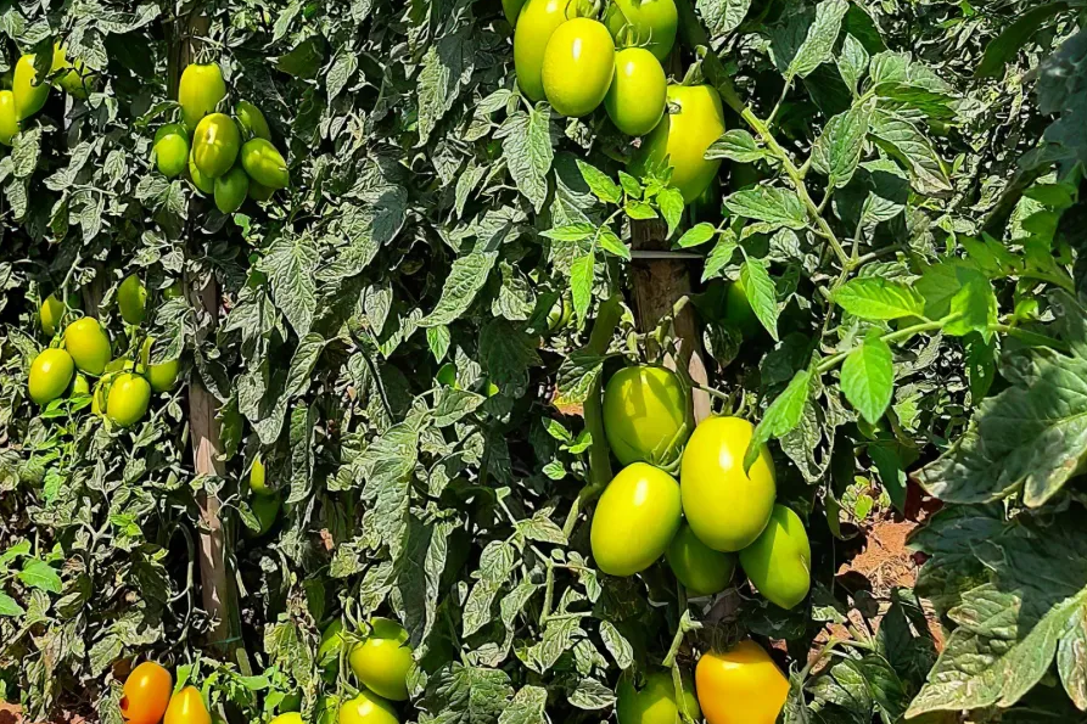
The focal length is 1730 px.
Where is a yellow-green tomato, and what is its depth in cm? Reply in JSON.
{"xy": [727, 483], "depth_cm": 93.3}
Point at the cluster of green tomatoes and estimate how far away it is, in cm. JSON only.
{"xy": [347, 720], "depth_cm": 123.4}
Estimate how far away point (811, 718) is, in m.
0.973
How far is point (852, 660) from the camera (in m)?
0.968
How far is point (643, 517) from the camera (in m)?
0.966
